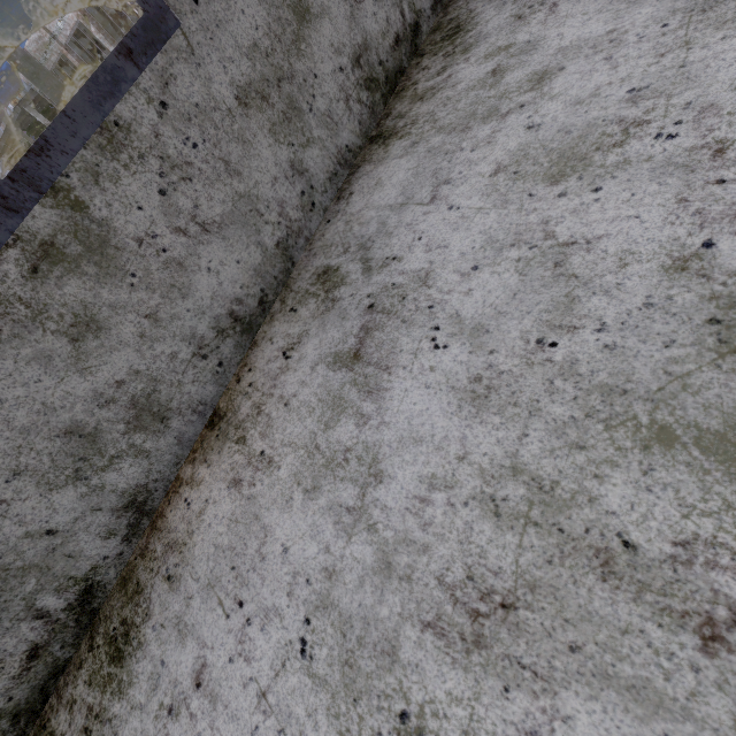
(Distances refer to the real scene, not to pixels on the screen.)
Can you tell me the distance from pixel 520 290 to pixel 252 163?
117 centimetres

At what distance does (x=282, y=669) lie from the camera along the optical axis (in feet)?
2.92

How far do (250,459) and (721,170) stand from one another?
5.01 feet

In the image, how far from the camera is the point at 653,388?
0.74 meters

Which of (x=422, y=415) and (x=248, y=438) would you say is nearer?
(x=422, y=415)

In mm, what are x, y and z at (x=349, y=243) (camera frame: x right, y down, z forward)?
(-81, -529, 1562)

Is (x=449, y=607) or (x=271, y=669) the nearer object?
(x=449, y=607)

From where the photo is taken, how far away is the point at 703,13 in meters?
1.10

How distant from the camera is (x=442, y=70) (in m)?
1.80

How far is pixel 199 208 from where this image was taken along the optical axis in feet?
4.46

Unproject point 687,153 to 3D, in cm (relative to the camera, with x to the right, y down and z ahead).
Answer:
(80, -54, 93)

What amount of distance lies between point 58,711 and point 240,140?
2.12m

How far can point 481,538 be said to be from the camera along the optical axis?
786mm

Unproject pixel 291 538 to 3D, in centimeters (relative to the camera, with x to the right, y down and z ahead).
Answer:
(-22, 48, 104)

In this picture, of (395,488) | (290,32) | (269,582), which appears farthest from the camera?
(290,32)

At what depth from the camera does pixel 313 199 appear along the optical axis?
5.65 feet

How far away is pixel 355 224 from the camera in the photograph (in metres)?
1.60

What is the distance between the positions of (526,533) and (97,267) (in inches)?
55.6

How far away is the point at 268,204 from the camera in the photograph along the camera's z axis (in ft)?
5.12

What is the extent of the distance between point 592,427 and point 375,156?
1.58 metres

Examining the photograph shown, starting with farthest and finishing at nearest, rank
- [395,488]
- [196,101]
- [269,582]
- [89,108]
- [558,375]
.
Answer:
[196,101]
[89,108]
[269,582]
[395,488]
[558,375]

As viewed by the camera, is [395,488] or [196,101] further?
[196,101]

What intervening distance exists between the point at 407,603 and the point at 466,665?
154mm
